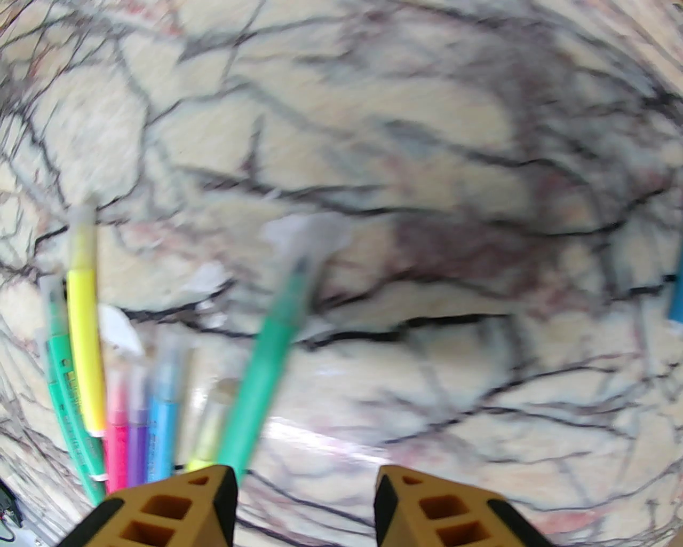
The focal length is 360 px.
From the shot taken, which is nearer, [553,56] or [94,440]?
[553,56]

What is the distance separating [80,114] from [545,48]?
0.273 meters

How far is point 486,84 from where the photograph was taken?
0.133 metres

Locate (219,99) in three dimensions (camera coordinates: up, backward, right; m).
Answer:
(0.086, -0.155, -0.043)

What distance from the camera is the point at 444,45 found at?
135 mm

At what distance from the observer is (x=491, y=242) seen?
138mm

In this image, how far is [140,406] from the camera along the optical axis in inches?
6.22

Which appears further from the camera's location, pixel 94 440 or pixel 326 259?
pixel 94 440

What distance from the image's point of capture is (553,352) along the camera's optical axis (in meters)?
0.134

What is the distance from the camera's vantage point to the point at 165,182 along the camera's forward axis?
0.530 feet

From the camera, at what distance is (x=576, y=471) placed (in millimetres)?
132

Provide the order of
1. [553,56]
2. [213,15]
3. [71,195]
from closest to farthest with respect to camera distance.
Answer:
[553,56]
[213,15]
[71,195]

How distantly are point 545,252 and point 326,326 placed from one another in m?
0.106

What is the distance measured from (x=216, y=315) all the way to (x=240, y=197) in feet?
0.178

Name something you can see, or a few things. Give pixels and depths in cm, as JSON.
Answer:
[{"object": "small white scrap", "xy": [120, 328], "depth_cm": 17.1}]

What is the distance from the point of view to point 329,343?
152 mm

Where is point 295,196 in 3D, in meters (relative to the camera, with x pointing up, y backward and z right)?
(0.034, -0.151, -0.005)

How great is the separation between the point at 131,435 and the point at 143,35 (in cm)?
23.2
